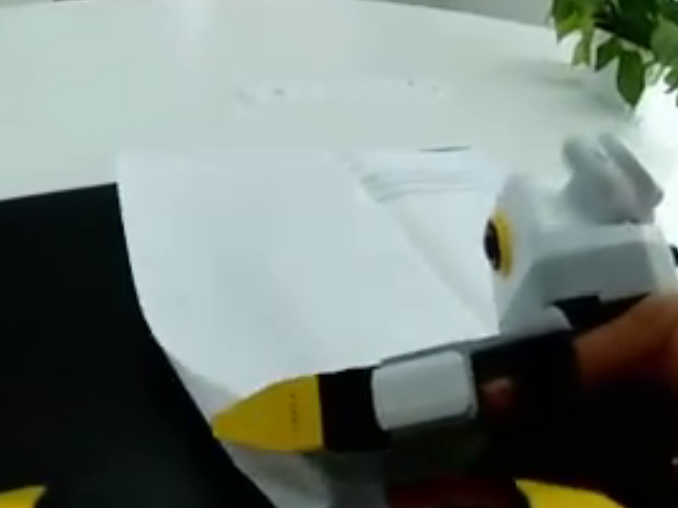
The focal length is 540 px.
In this image, the depth of point <307, 415> is roughly 6.8 inches.
Of the two, point <271, 403> and point <102, 238>, the farther is point <102, 238>.
Point <213, 238> sits 13.4 inches from the camera.
Point <44, 66> sits 21.7 inches from the camera.
Measured from the camera, the farther of point <643, 370> and point <178, 380> is point <178, 380>.
As the crow flies, point <44, 66> to point <213, 238> is 16.2 inches.
